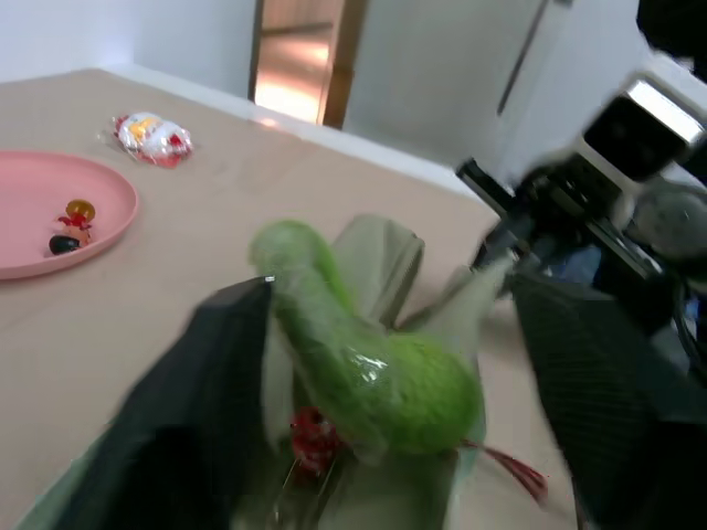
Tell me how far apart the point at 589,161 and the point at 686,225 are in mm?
102

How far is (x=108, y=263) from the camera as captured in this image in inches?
13.82

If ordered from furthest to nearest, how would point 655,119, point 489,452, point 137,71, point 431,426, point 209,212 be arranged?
1. point 137,71
2. point 209,212
3. point 489,452
4. point 655,119
5. point 431,426

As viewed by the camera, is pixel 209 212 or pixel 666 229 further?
pixel 209 212

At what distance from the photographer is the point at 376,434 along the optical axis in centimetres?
9.1

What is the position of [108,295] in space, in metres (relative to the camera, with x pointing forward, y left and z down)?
(0.324, 0.183, 0.023)

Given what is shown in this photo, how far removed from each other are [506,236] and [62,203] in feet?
1.249

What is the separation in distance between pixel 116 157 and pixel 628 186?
508 mm

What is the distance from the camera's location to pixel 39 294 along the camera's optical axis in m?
0.309

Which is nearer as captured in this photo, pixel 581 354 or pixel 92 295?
pixel 581 354

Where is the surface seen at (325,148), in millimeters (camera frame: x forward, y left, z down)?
(695, 46, -184)

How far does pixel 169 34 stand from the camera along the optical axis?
0.863 metres

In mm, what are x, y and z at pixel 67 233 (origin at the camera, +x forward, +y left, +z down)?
(352, 233, -25)

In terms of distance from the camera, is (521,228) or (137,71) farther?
(137,71)

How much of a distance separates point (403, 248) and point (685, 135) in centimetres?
13.3

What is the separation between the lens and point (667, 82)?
19.2 cm

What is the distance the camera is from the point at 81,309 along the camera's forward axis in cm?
30.7

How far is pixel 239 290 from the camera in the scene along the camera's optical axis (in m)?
0.092

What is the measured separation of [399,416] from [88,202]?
1.240ft

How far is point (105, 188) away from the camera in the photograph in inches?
16.33

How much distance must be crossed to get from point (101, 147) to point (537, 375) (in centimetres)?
56.8

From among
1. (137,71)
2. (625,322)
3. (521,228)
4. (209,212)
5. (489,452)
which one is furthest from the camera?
(137,71)

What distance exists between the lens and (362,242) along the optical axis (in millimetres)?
200
